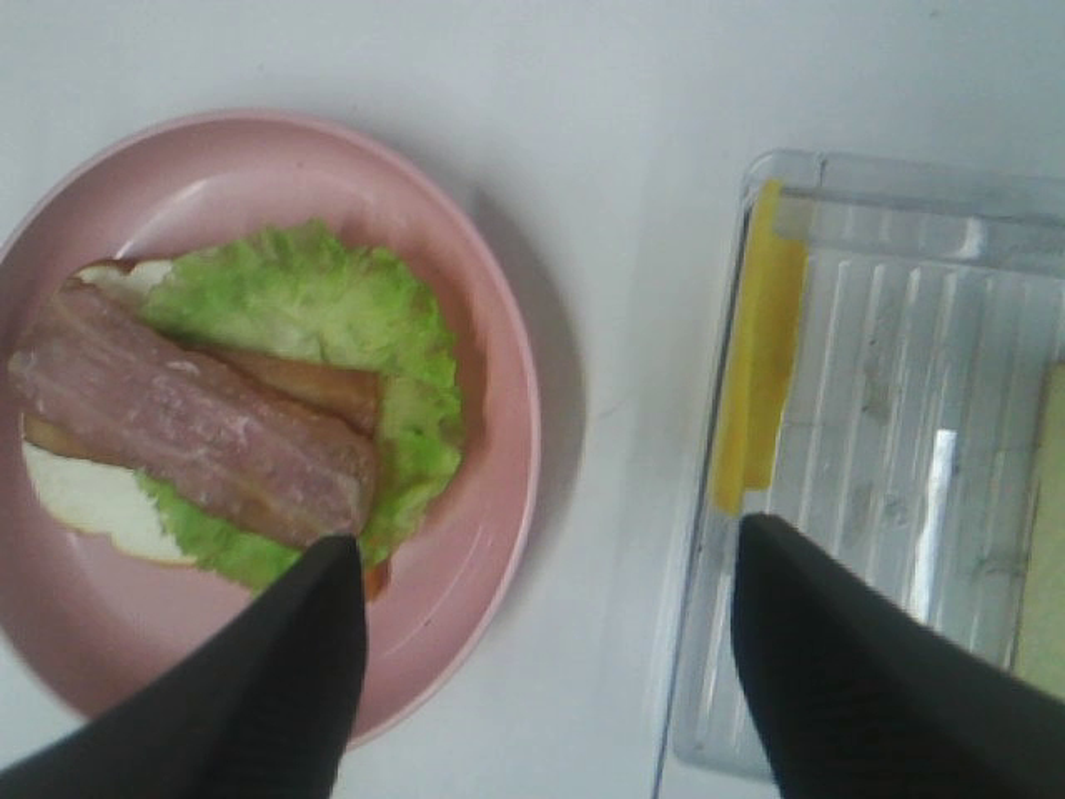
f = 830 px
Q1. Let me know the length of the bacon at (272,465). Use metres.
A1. 0.133 metres

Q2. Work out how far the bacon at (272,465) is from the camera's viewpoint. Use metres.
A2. 0.265 metres

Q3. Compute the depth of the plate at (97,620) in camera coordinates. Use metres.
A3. 0.295 metres

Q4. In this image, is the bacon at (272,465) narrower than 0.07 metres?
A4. yes

